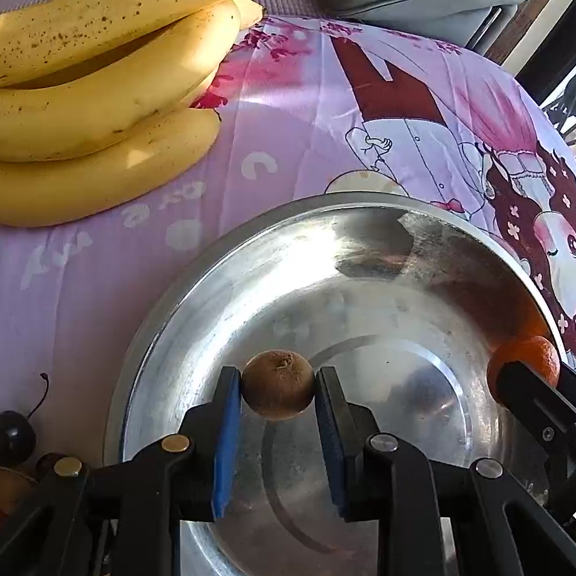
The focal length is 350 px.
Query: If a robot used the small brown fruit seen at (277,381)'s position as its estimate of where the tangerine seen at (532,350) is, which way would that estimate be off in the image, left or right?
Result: left
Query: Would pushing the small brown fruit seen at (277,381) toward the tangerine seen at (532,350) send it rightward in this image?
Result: yes
